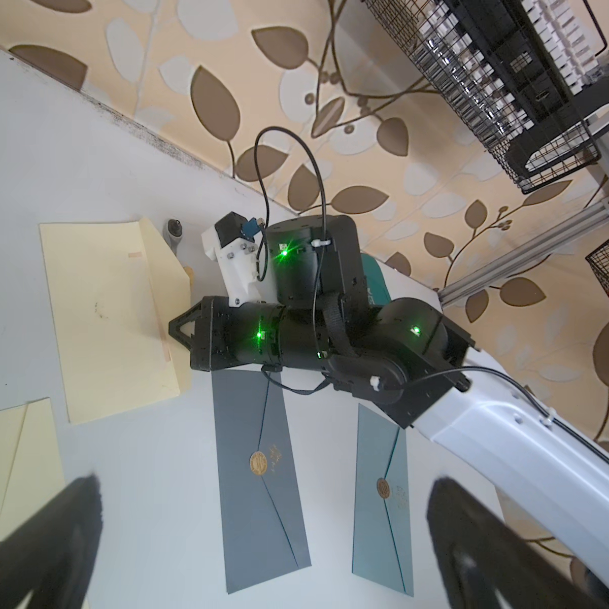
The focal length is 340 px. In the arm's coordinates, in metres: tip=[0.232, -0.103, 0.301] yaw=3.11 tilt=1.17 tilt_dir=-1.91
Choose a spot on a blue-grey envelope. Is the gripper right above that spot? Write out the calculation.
Blue-grey envelope: at (265, 538)
Where the gripper would land: (69, 536)
Offset right in the picture ≈ 0.200 m
Offset up in the picture ≈ 0.001 m
Picture right, in the arm's axes = (cos(yaw), sin(yaw)) = (cos(3.11), sin(3.11)) = (-1.000, 0.032)
Picture up, in the arm's axes = (-sin(yaw), cos(yaw)) = (-0.032, -1.000)
Move = offset right * picture right + offset up * picture up = 0.200 * (-1.000, 0.032) + 0.001 * (-0.032, -1.000) = (-0.200, 0.005) m
Goal = tip + move = (0.232, -0.103) + (-0.200, 0.005) = (0.032, -0.098) m
Length of the move = sqrt((-0.200)^2 + 0.005^2) = 0.200 m
Lined up (within 0.02 m)? 0.200 >= 0.02, so no
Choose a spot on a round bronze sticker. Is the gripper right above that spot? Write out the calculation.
Round bronze sticker: at (258, 460)
Where the gripper would land: (69, 536)
Offset right in the picture ≈ 0.189 m
Offset up in the picture ≈ 0.077 m
Picture right, in the arm's axes = (cos(yaw), sin(yaw)) = (cos(3.11), sin(3.11)) = (-1.000, 0.032)
Picture up, in the arm's axes = (-sin(yaw), cos(yaw)) = (-0.032, -1.000)
Move = offset right * picture right + offset up * picture up = 0.189 * (-1.000, 0.032) + 0.077 * (-0.032, -1.000) = (-0.191, -0.071) m
Goal = tip + move = (0.232, -0.103) + (-0.191, -0.071) = (0.041, -0.174) m
Length of the move = sqrt((-0.191)^2 + (-0.071)^2) = 0.204 m
Lined up (within 0.02 m)? 0.204 >= 0.02, so no
